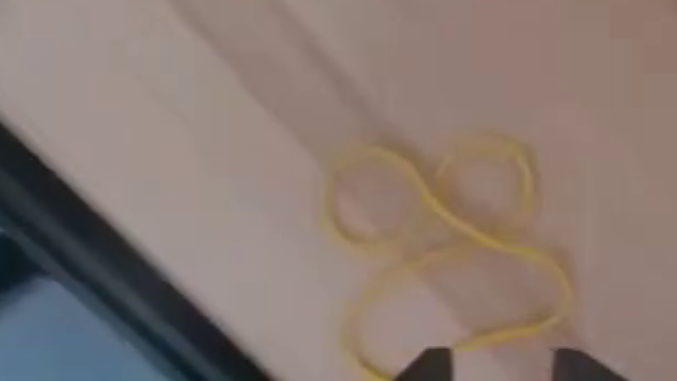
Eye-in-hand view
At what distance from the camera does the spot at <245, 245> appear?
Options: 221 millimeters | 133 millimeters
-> 221 millimeters
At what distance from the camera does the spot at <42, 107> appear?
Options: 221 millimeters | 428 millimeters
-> 221 millimeters
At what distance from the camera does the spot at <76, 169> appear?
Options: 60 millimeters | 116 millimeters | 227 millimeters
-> 227 millimeters
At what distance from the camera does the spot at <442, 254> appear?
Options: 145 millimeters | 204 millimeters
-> 204 millimeters
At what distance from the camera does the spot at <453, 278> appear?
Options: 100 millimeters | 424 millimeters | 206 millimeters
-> 206 millimeters
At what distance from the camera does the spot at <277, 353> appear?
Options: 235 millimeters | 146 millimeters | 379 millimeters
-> 235 millimeters
